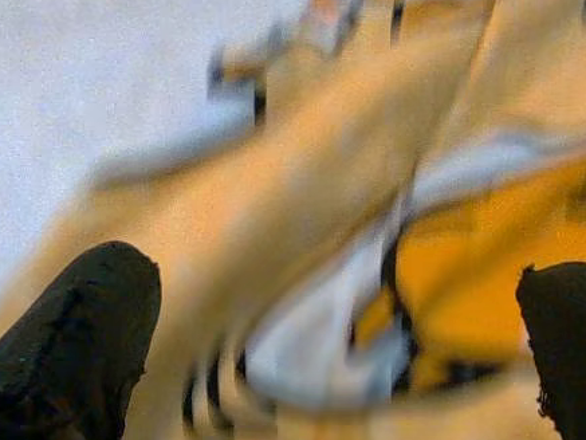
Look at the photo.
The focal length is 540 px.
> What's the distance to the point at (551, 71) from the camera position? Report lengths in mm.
303 millimetres.
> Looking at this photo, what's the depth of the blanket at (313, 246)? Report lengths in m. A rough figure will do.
0.23 metres.
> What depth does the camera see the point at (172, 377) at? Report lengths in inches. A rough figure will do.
9 inches.
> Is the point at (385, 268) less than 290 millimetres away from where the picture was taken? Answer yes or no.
Yes.
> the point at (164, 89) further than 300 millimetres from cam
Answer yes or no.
Yes.
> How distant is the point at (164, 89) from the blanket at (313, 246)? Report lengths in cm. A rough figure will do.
20 centimetres.
